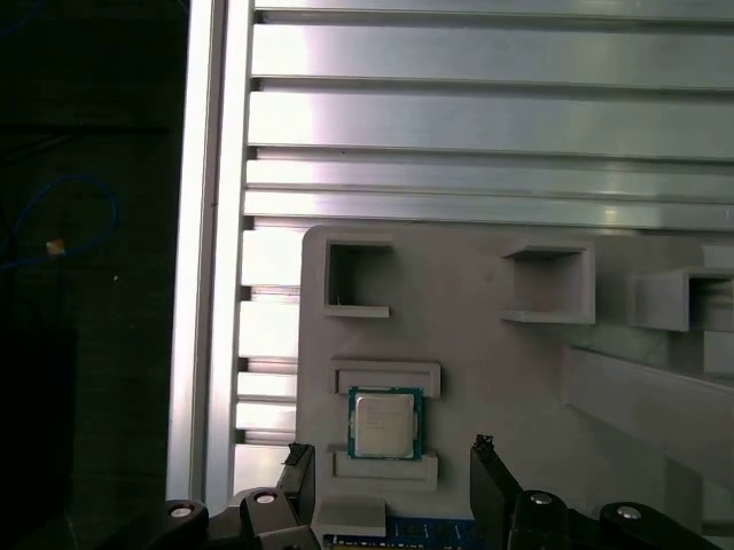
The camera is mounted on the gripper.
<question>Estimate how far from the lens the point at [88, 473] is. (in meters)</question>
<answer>The point at [88, 473] sits about 1.115 meters away.</answer>
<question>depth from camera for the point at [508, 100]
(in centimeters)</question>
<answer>I'd say 25.2 centimeters.</answer>
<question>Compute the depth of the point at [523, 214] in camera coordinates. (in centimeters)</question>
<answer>Close to 25.0 centimeters.</answer>
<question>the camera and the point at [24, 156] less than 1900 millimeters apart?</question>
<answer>Yes</answer>
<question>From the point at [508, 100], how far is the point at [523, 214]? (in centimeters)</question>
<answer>6.5 centimeters</answer>
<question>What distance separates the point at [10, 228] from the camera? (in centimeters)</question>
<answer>It's about 114.8 centimeters away.</answer>
